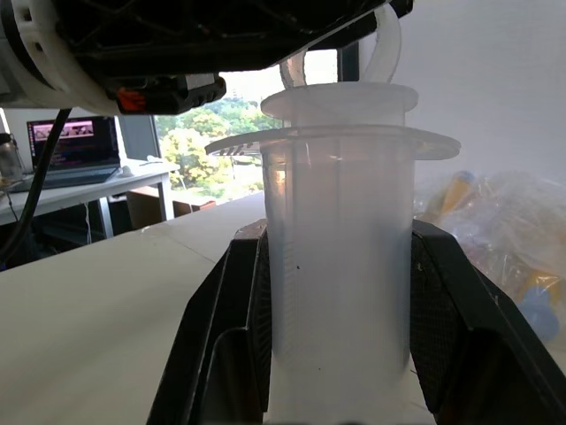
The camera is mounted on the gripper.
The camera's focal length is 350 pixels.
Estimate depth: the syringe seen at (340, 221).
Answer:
7.2 cm
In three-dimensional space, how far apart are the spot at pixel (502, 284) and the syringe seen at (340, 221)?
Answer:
29.8 cm
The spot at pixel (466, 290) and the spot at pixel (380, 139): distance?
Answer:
3.3 cm
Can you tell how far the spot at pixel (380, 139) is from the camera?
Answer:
7.0 cm
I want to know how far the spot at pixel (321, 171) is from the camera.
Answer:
7.1 cm
